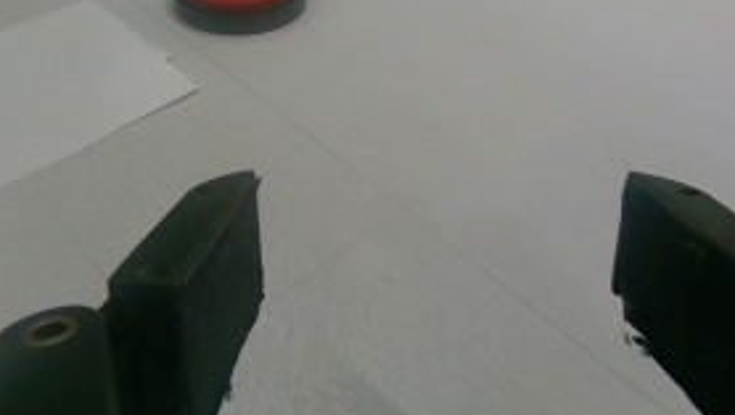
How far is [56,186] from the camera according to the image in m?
0.208

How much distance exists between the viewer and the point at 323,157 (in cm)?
22.4

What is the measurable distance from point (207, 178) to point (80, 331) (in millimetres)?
150

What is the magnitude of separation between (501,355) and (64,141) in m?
0.179

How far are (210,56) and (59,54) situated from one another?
67mm

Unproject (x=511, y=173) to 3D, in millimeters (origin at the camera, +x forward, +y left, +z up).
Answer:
(222, -56, 13)

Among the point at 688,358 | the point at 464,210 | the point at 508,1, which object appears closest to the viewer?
the point at 688,358

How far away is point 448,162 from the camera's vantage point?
0.738 ft

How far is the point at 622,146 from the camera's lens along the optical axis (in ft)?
0.771

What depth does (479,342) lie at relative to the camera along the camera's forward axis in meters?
0.173

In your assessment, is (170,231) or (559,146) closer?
(170,231)

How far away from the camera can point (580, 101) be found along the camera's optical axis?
0.255 metres

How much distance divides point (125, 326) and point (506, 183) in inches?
6.70

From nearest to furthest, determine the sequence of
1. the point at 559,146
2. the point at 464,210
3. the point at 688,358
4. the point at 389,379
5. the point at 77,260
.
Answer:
the point at 688,358, the point at 389,379, the point at 77,260, the point at 464,210, the point at 559,146

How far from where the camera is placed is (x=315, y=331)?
0.173 metres

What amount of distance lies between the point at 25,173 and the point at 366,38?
0.522ft

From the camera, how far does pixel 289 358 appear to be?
0.168m

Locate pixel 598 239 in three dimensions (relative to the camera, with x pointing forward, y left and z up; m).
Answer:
(0.201, -0.082, -0.011)

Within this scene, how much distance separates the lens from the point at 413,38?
0.931 feet

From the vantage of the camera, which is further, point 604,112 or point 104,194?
point 604,112

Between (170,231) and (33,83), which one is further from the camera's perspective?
(33,83)

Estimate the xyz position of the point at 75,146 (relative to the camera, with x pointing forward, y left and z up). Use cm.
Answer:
(22.2, 11.2, 2.3)

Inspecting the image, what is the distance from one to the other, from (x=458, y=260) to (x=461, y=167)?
45 mm
